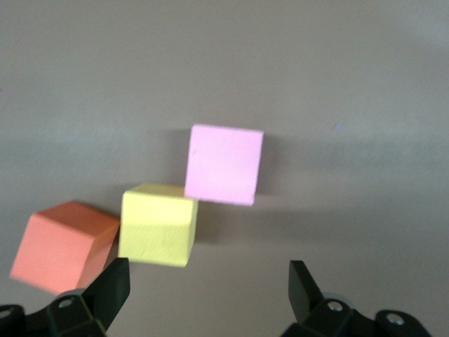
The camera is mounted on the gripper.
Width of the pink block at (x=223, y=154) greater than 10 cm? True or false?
false
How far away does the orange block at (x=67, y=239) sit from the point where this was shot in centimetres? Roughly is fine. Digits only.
24
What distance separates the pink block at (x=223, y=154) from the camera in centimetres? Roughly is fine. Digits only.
23
